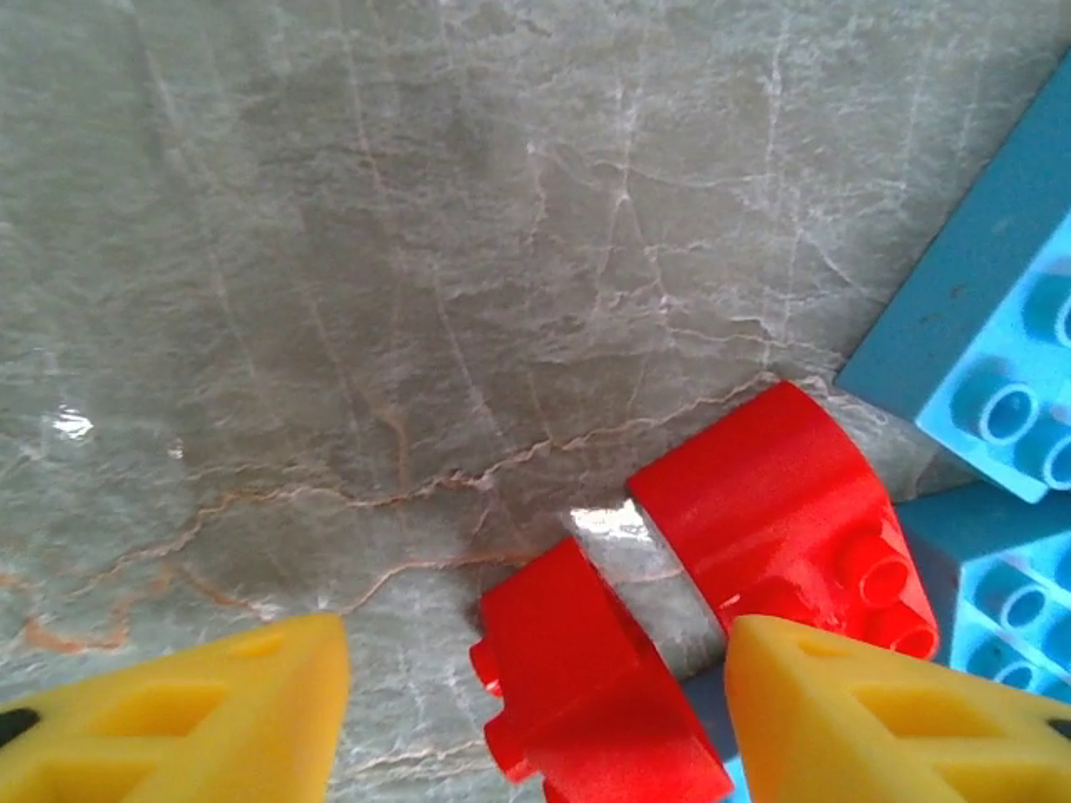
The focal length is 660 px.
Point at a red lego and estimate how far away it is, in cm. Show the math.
Position in the image: (772, 509)
Edges: (713, 611), (887, 495)
Span in the image = √((887 − 713)² + (611 − 495)²) = 209 px
Physical span ≈ 3.1 cm
Distance from the camera = focal length × physical span ÷ span in the image = 660 × 3.1 ÷ 209 = 9.8 cm
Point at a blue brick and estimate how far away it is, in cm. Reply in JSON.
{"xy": [964, 358], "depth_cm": 9.2}
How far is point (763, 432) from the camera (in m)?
0.103
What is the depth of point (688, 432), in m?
0.109
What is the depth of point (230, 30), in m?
0.077
